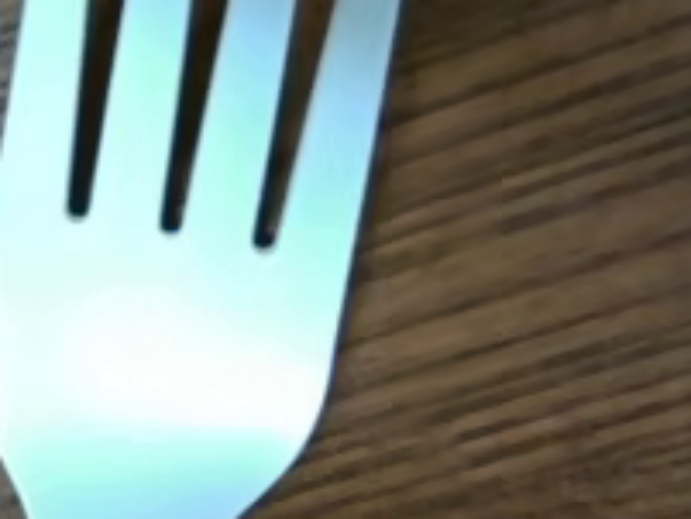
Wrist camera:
What is the true 3D distance from the spot at (328, 187) to the spot at (42, 39)? [cm] -> roughly 2.4 cm
How far is the spot at (431, 304) to the spot at (5, 125)? [cm] -> roughly 3.5 cm
How far apart are the spot at (207, 396) and the spot at (139, 135) in real space, point to point? [cm] -> roughly 2.0 cm
how far away is the spot at (139, 135) from the camera in this shot
[cm] -> roughly 8.3 cm
Can you tell how far the spot at (207, 396) is from the camera? [cm] -> roughly 8.6 cm
How far into the scene is the spot at (431, 304), counting from the camera? [cm] -> roughly 8.9 cm
camera to the spot at (328, 187) distance pls
[cm] -> roughly 8.5 cm
